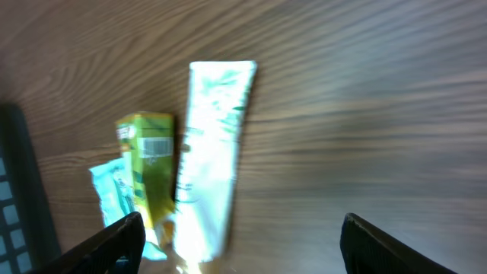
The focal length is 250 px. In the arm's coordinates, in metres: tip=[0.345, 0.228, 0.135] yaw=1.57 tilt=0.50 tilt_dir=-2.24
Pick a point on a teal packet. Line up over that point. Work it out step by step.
Teal packet: pixel (114, 189)
Spot straight below the gripper: (303, 157)
Error right in the picture: about -0.213 m
Error up in the picture: about -0.055 m
Picture right, in the arm's axes = (cos(yaw), sin(yaw)) = (cos(1.57), sin(1.57)) = (0.001, 1.000)
Picture up, in the arm's axes = (-sin(yaw), cos(yaw)) = (-1.000, 0.001)
Move = error right * picture right + error up * picture up = -0.213 * (0.001, 1.000) + (-0.055) * (-1.000, 0.001) = (0.055, -0.213) m
Target = tip + move = (0.345, 0.228) + (0.055, -0.213) = (0.400, 0.015) m
Distance to move = sqrt(0.055^2 + (-0.213)^2) = 0.220 m
Lined up before the move (within 0.02 m)? 0.220 >= 0.02, so no
